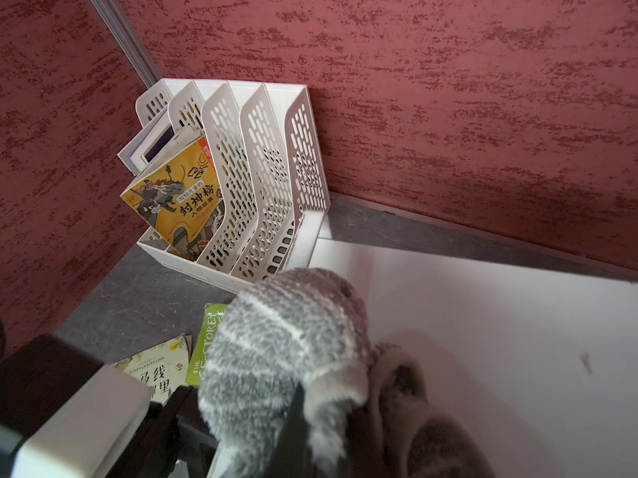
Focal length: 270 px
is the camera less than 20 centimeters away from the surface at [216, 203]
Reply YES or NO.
NO
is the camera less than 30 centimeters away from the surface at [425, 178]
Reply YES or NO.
NO
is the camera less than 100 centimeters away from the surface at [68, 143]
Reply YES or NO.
YES
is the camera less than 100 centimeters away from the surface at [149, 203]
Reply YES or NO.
YES
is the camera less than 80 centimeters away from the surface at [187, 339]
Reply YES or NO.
YES
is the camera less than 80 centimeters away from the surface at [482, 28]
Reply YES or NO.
YES
